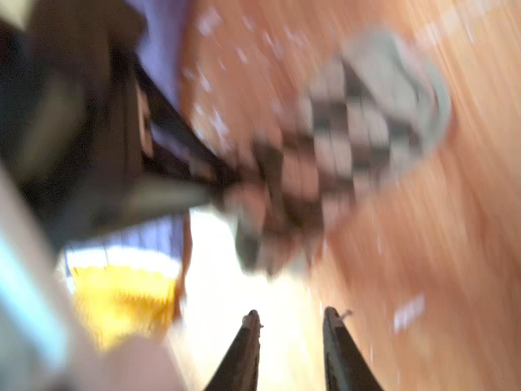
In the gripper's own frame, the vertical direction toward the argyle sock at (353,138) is up.
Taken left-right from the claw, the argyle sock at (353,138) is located 4.7 cm to the right.
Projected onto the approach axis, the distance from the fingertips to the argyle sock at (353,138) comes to 10.3 cm.
